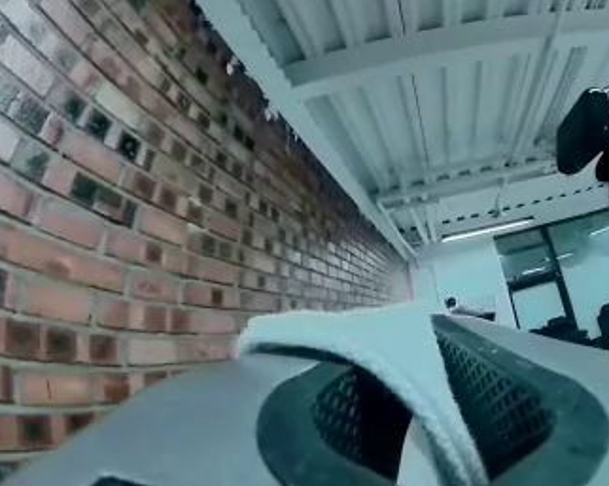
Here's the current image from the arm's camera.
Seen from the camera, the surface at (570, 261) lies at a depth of 3.21 meters.
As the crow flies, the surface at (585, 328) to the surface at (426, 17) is 4.93 meters.
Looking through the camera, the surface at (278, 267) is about 1.03 meters away.
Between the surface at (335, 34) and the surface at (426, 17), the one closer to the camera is the surface at (426, 17).
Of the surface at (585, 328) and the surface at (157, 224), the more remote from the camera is the surface at (585, 328).
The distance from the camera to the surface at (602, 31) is 0.63 meters.
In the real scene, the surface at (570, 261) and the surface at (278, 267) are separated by 4.65 meters, point to point.
